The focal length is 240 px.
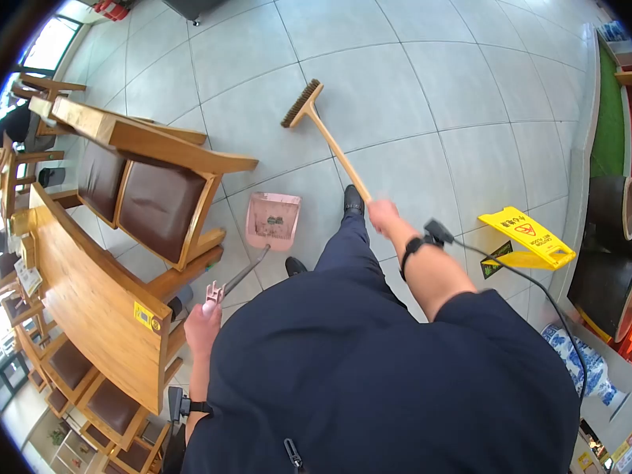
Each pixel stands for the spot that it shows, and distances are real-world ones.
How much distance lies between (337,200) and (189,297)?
0.998 meters

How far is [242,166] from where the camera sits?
3.464 feet

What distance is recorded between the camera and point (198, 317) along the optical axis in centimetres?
43.0

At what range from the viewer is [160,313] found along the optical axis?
59.7 cm

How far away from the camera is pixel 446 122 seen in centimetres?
111.5

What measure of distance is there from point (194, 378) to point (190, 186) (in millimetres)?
660

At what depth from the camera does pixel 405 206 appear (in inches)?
48.79

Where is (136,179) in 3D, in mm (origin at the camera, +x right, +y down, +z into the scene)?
(-690, -234, 726)

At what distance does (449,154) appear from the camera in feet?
3.828

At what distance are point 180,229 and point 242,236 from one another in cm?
45.4

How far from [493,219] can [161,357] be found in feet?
5.615

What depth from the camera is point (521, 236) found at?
3.002 ft

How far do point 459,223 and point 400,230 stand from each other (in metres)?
1.024

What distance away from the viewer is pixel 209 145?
4.025 ft

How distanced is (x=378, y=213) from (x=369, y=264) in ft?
0.411

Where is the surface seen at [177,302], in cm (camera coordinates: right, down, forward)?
(-80.0, 35.8, 119.3)

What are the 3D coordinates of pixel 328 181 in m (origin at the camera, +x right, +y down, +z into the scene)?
(0.063, -0.285, 1.233)

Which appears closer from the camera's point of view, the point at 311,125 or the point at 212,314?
the point at 212,314

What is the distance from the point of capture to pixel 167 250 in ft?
2.771
